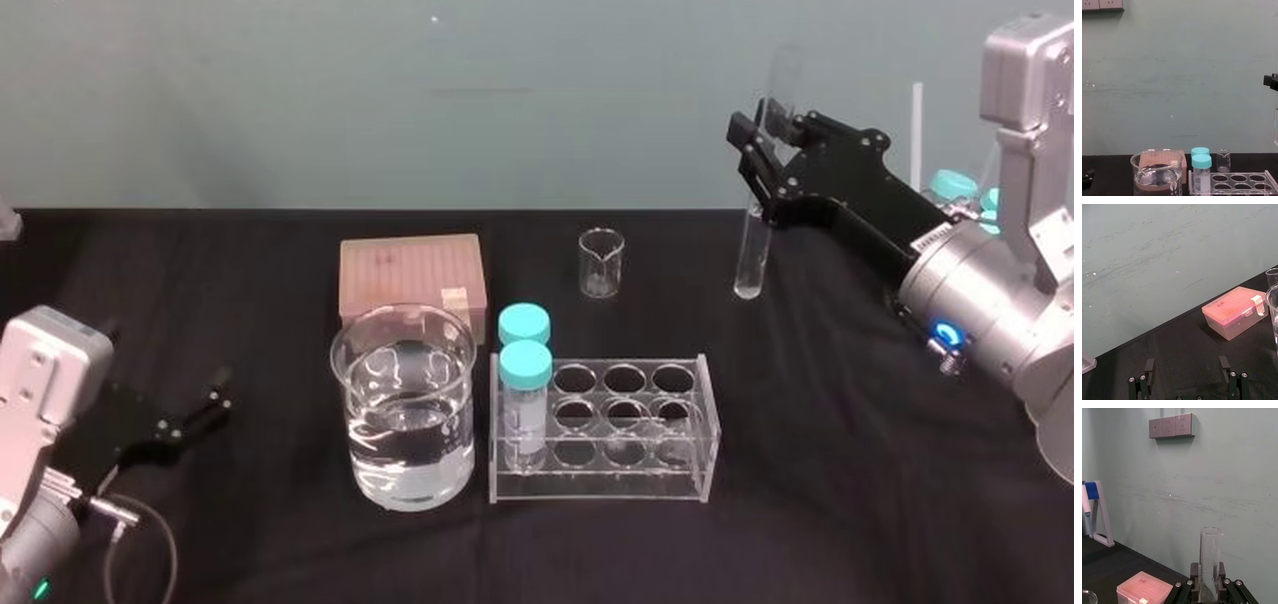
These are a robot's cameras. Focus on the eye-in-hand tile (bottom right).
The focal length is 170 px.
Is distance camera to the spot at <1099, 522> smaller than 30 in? No.
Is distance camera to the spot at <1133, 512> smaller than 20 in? No.
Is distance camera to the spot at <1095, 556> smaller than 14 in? No.
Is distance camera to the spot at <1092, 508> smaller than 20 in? No.
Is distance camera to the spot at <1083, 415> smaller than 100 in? Yes.
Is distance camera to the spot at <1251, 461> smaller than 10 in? No.
